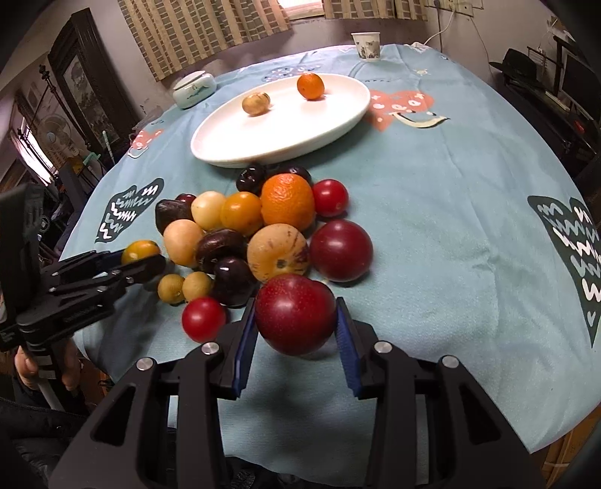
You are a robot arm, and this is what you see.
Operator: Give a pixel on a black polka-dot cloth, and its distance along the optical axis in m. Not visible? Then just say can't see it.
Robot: can't see it
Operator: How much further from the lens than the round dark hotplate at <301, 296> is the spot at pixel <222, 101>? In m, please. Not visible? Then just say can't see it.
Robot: can't see it
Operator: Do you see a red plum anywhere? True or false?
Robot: true
